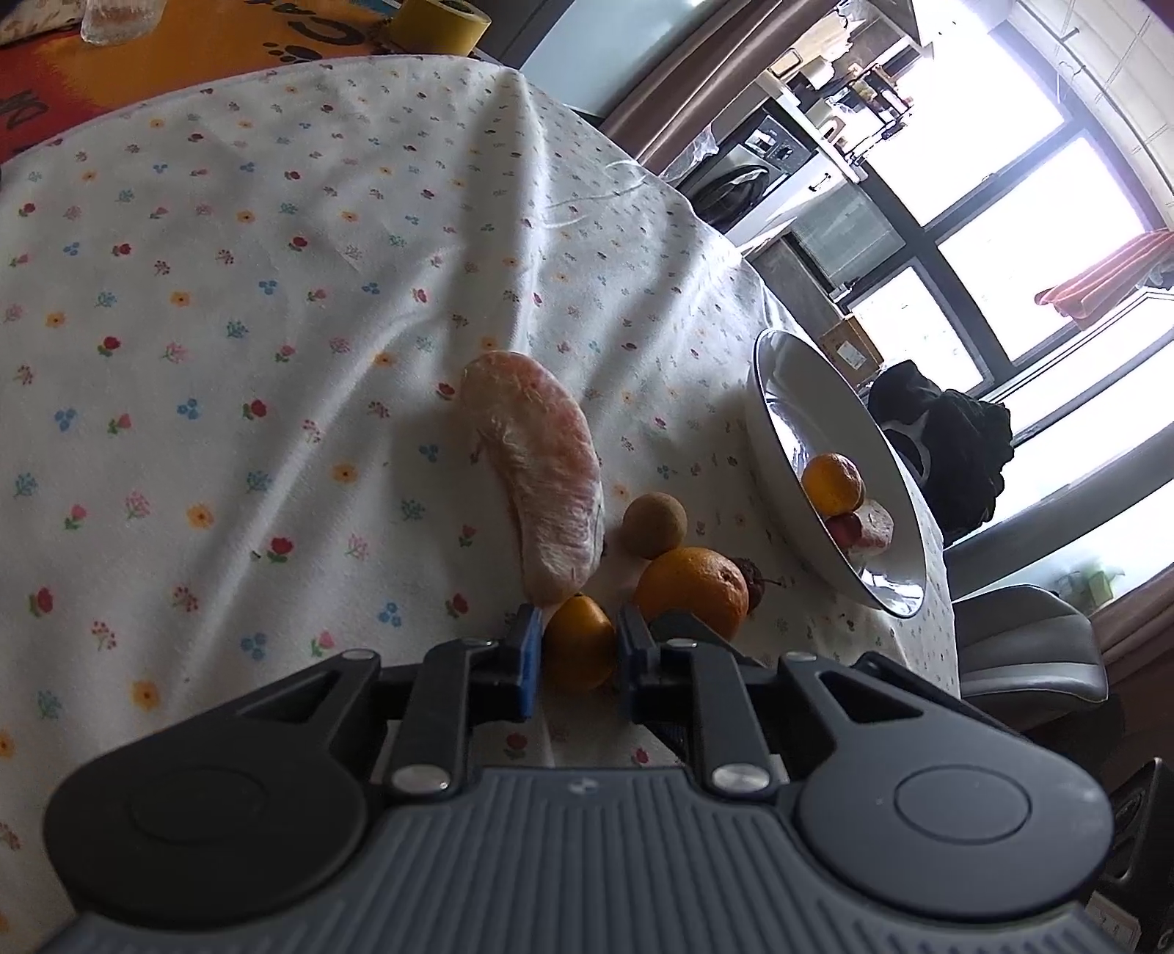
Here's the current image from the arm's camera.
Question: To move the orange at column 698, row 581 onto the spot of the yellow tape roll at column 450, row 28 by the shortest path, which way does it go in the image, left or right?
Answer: left

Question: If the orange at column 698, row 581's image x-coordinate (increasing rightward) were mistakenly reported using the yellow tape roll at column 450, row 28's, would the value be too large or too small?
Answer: too small

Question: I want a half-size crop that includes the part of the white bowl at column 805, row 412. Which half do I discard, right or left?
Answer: left

